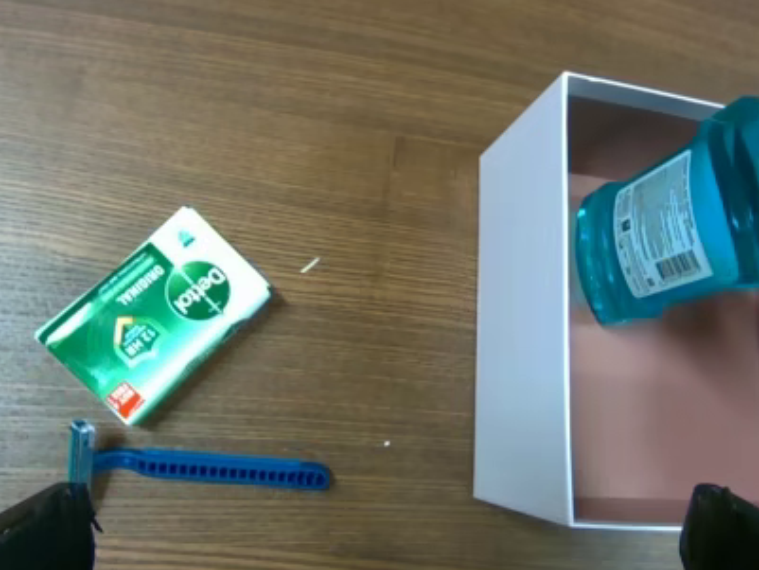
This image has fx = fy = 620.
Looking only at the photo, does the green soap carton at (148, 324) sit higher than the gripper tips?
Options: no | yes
yes
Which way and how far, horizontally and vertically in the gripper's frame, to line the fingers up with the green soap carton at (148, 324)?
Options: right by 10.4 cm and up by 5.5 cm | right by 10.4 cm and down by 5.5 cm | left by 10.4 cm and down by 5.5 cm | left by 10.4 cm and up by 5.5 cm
left by 10.4 cm and down by 5.5 cm
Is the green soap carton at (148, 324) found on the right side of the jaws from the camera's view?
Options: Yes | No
No
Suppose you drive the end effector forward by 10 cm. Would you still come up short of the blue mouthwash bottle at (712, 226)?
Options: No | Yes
Yes
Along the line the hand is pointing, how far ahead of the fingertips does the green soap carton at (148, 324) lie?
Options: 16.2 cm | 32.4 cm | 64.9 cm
16.2 cm
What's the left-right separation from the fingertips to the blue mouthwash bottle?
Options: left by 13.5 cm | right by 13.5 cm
right by 13.5 cm
